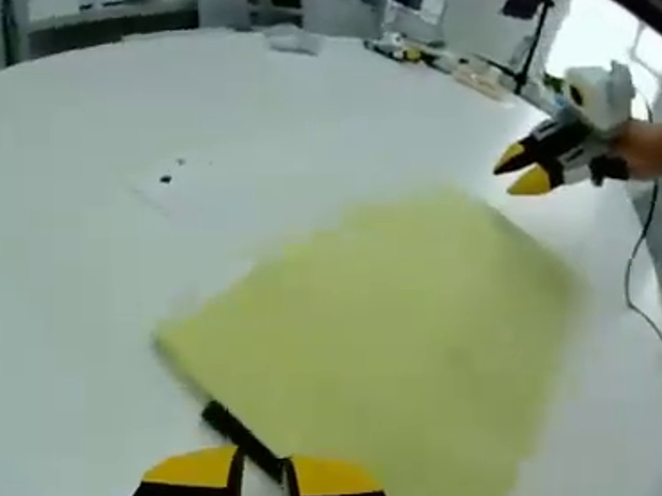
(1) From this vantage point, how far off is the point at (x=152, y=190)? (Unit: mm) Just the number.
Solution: 294
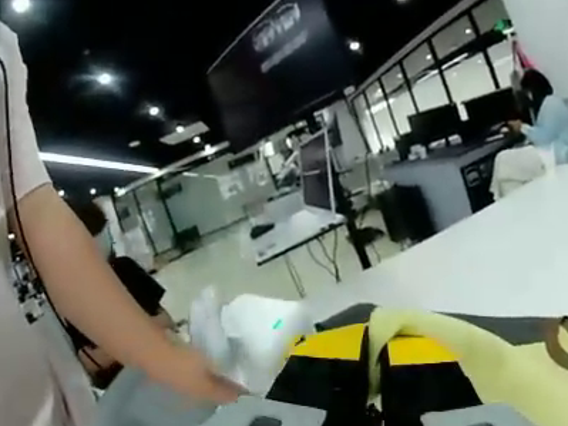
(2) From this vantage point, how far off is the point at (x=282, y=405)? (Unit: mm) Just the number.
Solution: 67
